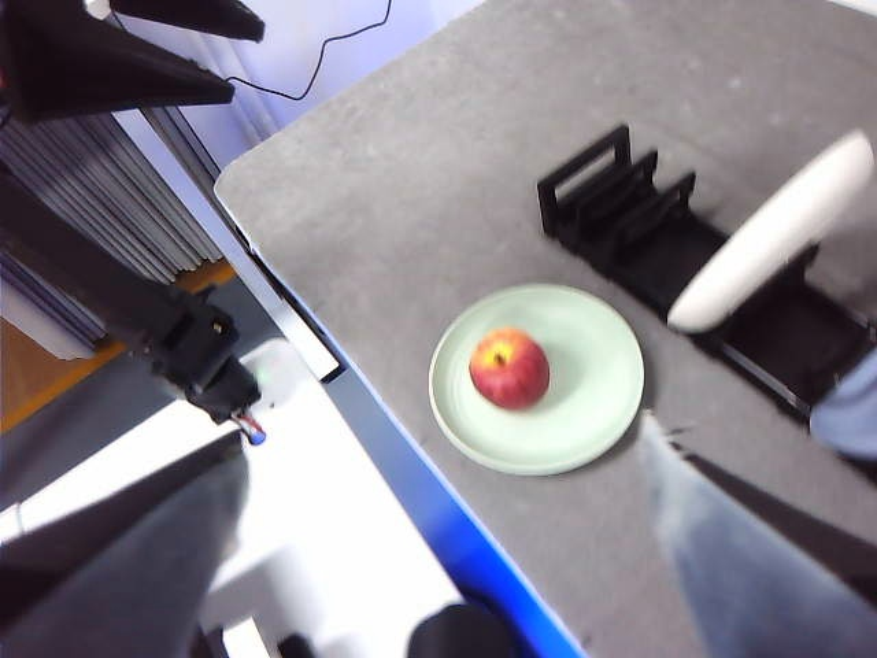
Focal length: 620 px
As far as I can tell, the plate is 0.597 meters from the camera.
Along the camera's viewing axis, the apple is 0.540 meters out.
As the crow flies, the plate at x=589, y=357 to the apple at x=507, y=368 is 0.102 meters.
The apple is approximately 0.074 meters in width.
